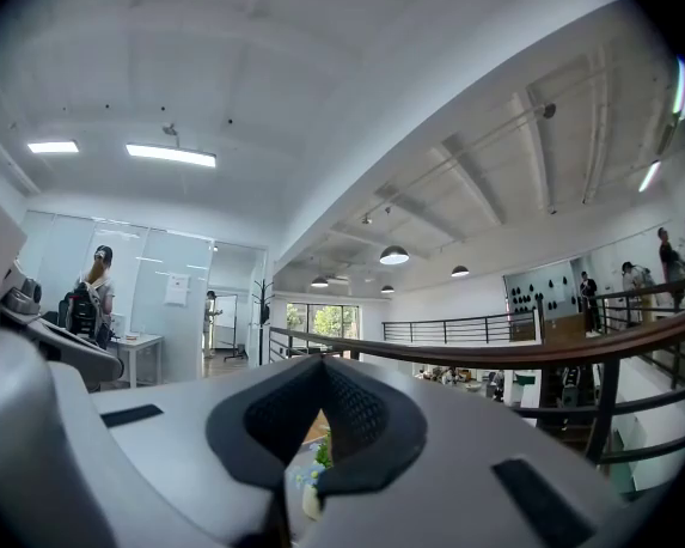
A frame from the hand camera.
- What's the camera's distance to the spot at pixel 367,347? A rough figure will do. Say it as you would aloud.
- four feet
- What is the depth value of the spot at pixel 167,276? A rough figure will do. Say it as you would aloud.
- seven feet
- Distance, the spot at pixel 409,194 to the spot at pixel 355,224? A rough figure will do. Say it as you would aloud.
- five feet
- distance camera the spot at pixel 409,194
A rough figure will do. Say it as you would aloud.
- twelve feet
